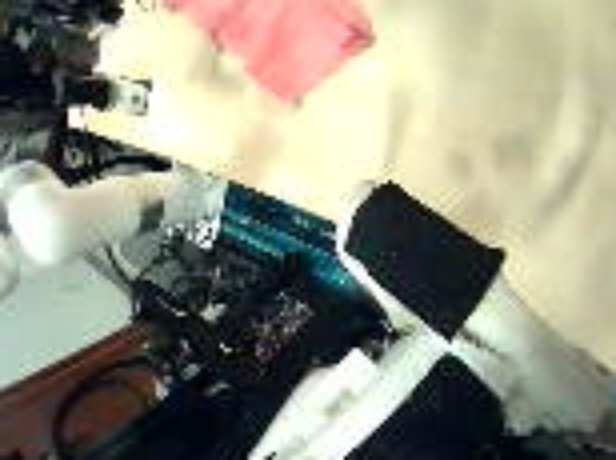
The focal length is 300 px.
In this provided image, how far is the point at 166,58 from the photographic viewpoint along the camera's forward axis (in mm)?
434

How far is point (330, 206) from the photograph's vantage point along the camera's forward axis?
40.1cm

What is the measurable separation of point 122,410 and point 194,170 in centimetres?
142.5

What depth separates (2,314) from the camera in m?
1.133

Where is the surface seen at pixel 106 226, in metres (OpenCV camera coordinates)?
(-0.252, -0.007, 0.324)

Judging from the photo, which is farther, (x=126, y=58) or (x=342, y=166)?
(x=126, y=58)

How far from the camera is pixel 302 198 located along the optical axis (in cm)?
41.4

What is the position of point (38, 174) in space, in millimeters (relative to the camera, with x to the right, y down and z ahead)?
(-339, -80, 281)

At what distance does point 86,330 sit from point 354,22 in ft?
6.321

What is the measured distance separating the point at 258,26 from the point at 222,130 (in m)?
0.159

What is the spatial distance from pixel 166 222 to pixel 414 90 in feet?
1.266

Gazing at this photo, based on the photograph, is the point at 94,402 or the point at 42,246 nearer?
the point at 42,246

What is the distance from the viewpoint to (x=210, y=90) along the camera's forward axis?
0.422m

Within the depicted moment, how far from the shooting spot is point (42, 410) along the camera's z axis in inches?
35.73

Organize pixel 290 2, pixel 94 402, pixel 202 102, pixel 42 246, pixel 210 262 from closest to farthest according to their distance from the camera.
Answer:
pixel 42 246 < pixel 290 2 < pixel 202 102 < pixel 210 262 < pixel 94 402

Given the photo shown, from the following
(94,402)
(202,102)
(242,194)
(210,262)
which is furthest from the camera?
(94,402)

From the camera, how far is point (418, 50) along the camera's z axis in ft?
1.036

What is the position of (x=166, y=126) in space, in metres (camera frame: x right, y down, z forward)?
(-0.235, -0.187, 0.469)

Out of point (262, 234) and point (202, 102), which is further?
point (262, 234)

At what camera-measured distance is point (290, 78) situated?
37.5 cm

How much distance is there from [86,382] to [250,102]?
2.221ft

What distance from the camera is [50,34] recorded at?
145mm

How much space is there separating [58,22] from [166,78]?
325 mm
